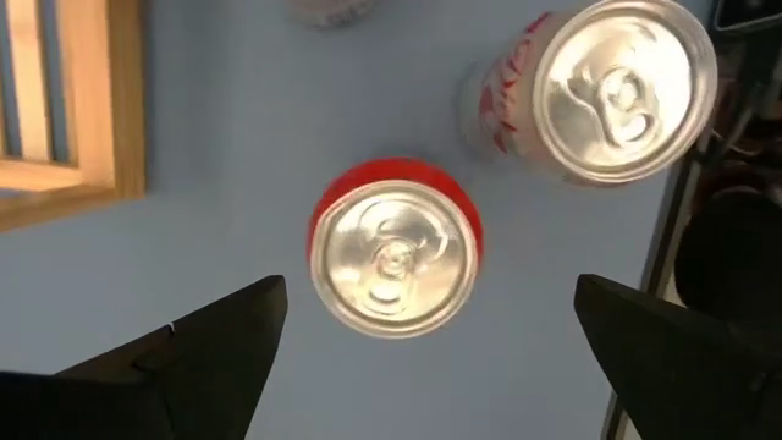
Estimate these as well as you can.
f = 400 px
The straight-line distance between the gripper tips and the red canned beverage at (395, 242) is 1.3 inches.
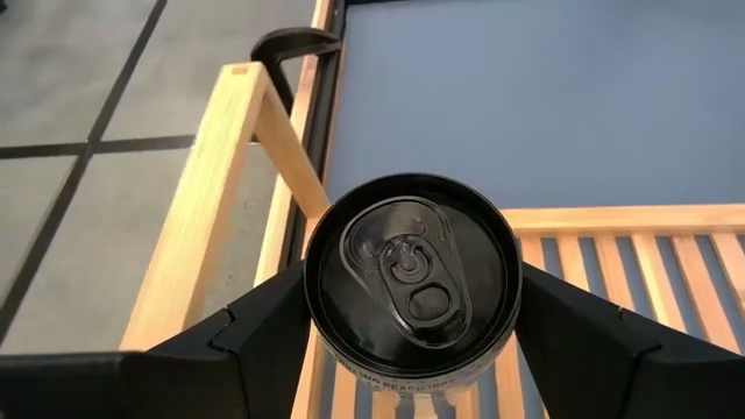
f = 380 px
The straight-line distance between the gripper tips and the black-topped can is 0.7 inches.
